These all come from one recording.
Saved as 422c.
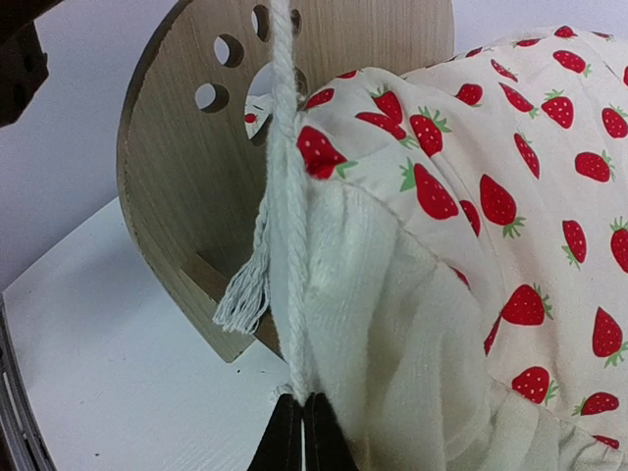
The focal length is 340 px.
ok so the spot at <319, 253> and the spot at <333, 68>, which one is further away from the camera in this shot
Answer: The spot at <333, 68>
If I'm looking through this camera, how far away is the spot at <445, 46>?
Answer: 11.8 in
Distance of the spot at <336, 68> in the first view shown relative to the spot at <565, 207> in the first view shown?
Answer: 6.5 in
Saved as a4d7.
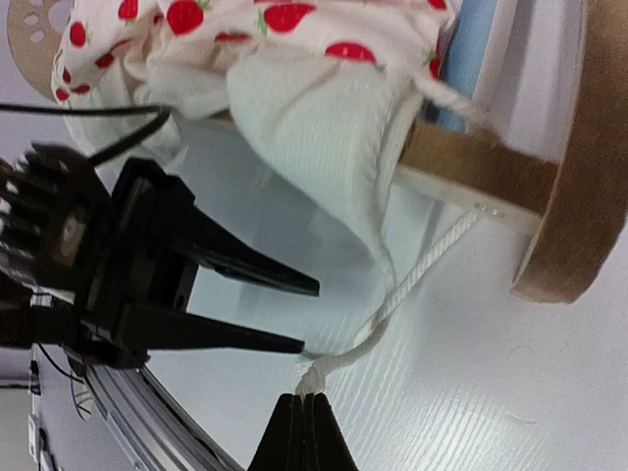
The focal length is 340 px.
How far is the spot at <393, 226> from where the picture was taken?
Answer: 8.0 in
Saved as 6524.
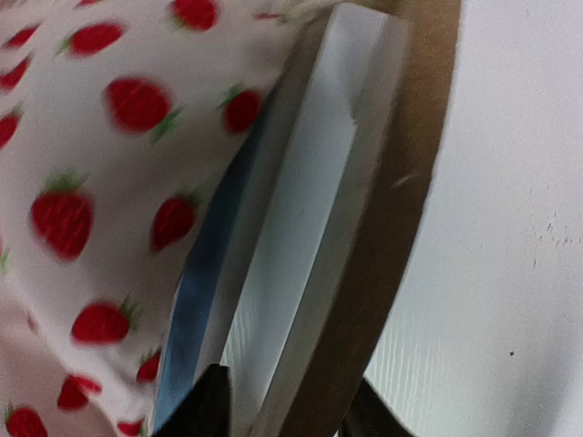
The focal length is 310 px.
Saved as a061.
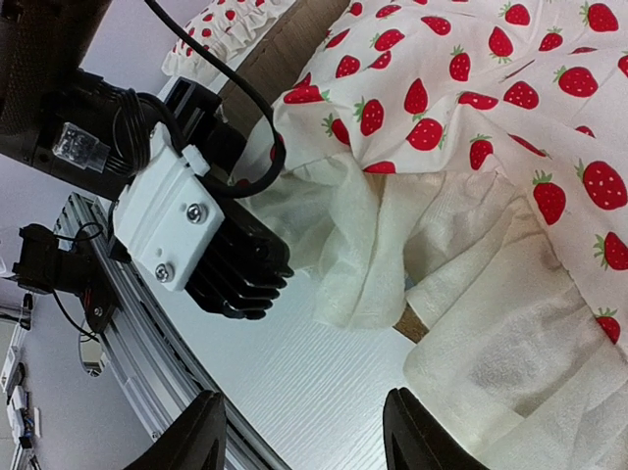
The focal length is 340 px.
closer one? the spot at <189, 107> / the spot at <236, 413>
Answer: The spot at <189, 107>
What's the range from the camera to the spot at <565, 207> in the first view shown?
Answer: 6.3 in
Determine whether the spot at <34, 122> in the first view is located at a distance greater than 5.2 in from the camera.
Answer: Yes
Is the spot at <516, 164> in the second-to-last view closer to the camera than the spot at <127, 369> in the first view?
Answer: Yes
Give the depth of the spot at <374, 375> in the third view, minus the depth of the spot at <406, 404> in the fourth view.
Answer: 4.9 in
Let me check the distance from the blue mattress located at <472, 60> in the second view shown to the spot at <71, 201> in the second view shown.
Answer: 5.2 in
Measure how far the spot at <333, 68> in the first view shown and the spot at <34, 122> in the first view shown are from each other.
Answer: 15.0 in
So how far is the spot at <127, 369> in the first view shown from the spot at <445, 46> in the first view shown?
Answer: 17.6 in
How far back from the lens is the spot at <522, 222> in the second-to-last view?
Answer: 7.8 in
